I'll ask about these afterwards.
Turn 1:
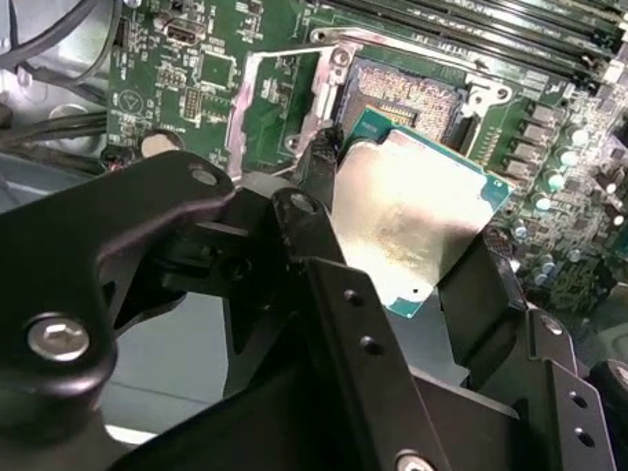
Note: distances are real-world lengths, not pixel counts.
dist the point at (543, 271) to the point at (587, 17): 14.3cm.
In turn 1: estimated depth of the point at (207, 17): 26.2cm.
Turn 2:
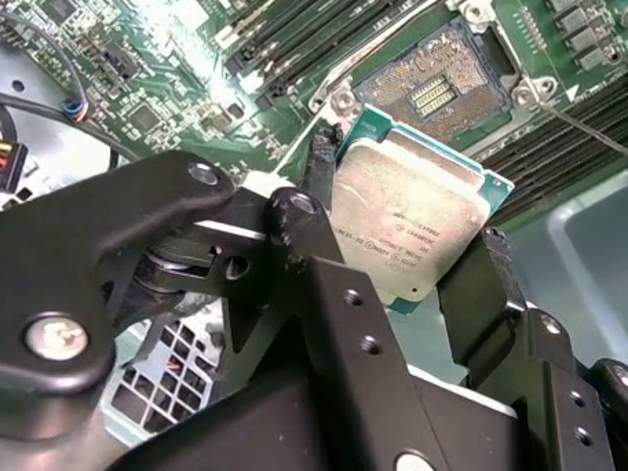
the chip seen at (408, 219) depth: 14.0cm.
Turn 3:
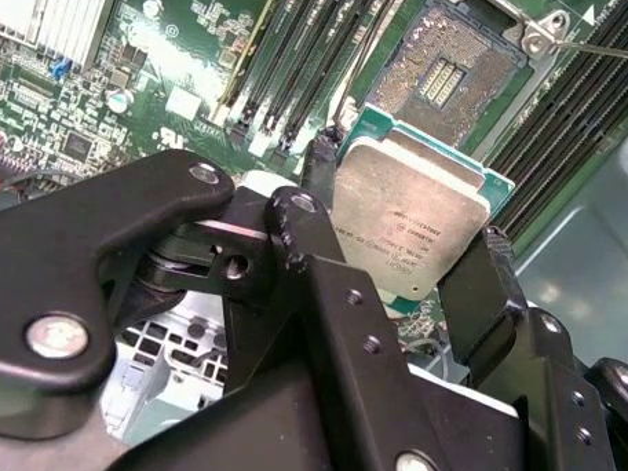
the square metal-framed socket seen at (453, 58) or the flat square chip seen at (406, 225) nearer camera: The flat square chip.
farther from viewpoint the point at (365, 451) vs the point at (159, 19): The point at (159, 19).
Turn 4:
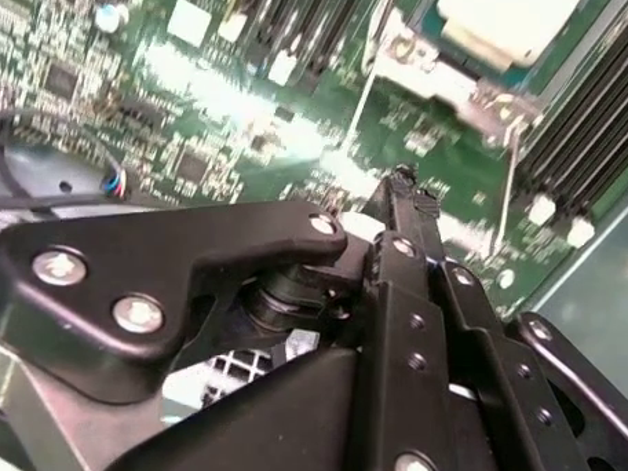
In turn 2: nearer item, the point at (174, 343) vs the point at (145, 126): The point at (145, 126).
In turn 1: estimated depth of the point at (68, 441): 6.4cm.
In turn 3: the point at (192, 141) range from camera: 26.5cm.
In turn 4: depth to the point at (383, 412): 6.9cm.
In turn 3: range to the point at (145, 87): 25.2cm.
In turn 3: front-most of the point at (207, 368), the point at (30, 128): The point at (30, 128).
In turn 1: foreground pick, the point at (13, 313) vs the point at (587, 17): The point at (13, 313).
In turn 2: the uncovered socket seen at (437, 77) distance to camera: 25.2cm.
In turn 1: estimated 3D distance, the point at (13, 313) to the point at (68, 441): 1.6cm.
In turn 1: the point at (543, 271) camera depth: 31.4cm.
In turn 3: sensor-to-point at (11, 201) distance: 28.7cm.
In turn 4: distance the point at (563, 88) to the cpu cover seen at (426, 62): 5.5cm.
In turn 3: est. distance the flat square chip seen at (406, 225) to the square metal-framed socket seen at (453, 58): 11.9cm.
